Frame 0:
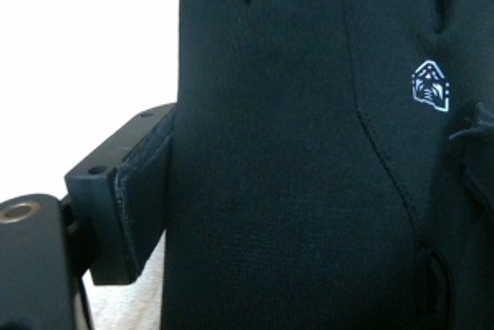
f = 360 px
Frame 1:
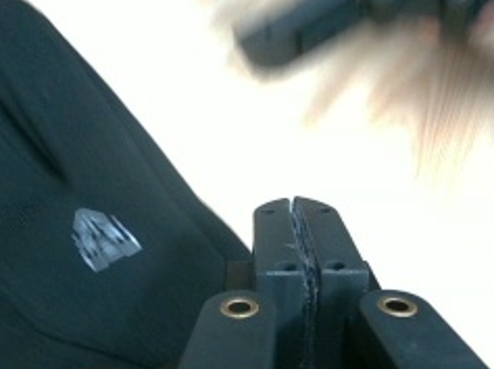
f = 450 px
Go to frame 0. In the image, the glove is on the right.
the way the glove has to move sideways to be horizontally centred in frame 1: right.
